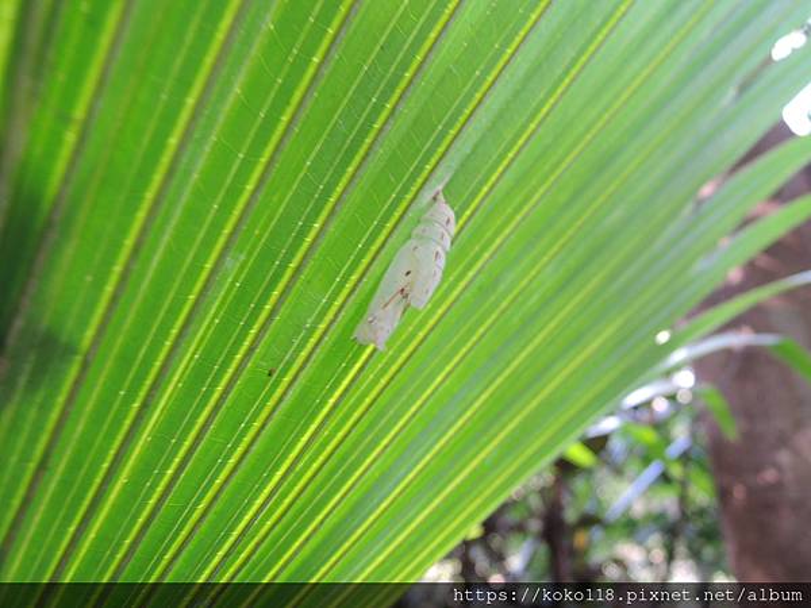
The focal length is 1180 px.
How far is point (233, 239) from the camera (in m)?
0.165
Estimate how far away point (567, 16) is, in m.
0.181
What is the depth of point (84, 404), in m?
0.167
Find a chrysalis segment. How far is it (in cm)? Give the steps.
Location: (410, 274)
Edge pixels: (368, 343), (450, 208)
Size in the image = √((450 − 368)² + (343 − 208)²) = 158 px
Real size ≈ 2.5 cm
Depth = focal length × real size / size in the image = 1180 × 2.5 / 158 = 18.7 cm
